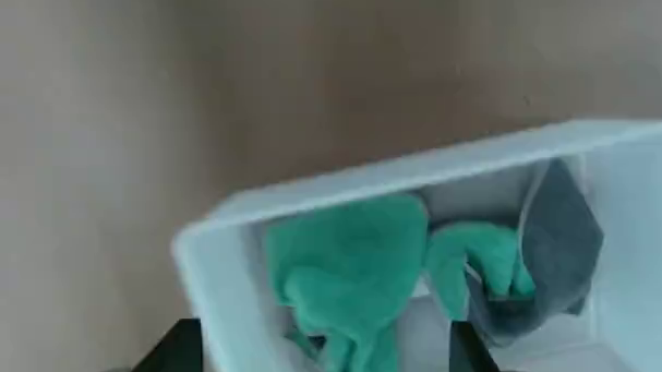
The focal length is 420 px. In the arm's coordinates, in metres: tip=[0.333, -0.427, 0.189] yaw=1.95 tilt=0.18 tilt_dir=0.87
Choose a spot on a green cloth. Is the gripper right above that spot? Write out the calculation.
Green cloth: at (488, 246)
Going straight down, the gripper lands at: (324, 185)
Error right in the picture ≈ 0.129 m
Error up in the picture ≈ -0.046 m
Picture right, in the arm's axes = (cos(yaw), sin(yaw)) = (cos(1.95), sin(1.95)) = (-0.370, 0.929)
Picture up, in the arm's axes = (-sin(yaw), cos(yaw)) = (-0.929, -0.370)
Move = error right × picture right + error up × picture up = 0.129 × (-0.370, 0.929) + (-0.046) × (-0.929, -0.370) = (-0.005, 0.137) m
Target = tip + move = (0.333, -0.427) + (-0.005, 0.137) = (0.328, -0.290) m
Distance to move = √((-0.005)² + 0.137²) = 0.137 m
Lined up (within 0.02 m)? 0.137 ≥ 0.02, so no
